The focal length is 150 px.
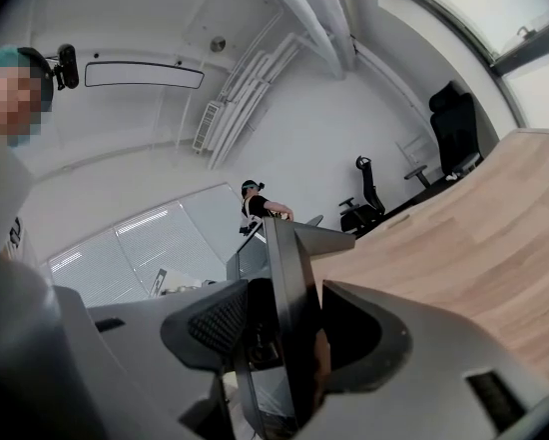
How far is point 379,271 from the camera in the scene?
0.403 m

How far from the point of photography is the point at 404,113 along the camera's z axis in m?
1.237

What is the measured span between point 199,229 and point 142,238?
0.844m

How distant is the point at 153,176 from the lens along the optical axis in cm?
210.8

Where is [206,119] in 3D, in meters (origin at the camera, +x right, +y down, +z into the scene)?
(-1.056, -1.502, 1.906)

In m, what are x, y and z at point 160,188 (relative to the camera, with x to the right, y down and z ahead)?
(-1.884, -0.486, 2.126)

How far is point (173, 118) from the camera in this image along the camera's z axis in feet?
6.312

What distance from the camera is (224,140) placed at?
2374mm

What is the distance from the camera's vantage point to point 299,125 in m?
2.050

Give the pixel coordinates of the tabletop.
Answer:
(489, 251)

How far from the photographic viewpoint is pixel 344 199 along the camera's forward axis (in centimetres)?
209.8

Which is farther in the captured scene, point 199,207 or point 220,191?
point 220,191

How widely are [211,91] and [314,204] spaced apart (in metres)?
2.572

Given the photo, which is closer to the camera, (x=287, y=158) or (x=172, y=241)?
(x=172, y=241)

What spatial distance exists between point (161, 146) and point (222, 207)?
1735mm

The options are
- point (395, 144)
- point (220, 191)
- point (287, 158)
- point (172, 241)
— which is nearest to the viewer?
point (395, 144)

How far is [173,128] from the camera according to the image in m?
2.101

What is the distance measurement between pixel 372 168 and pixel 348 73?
1.376m
